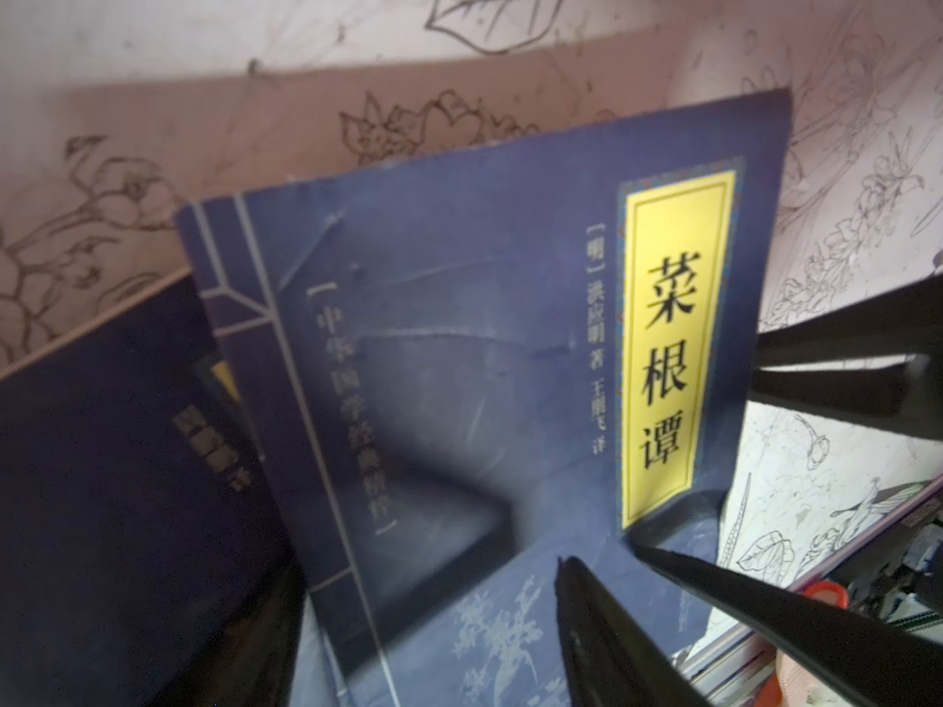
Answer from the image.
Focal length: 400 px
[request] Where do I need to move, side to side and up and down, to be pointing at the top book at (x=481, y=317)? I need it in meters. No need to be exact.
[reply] Right by 0.01 meters, up by 0.06 meters.
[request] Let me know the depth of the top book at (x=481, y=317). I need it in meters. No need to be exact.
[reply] 0.08 meters.
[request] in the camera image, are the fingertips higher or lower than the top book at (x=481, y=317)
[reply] Lower.
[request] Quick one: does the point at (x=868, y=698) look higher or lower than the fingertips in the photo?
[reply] Lower.
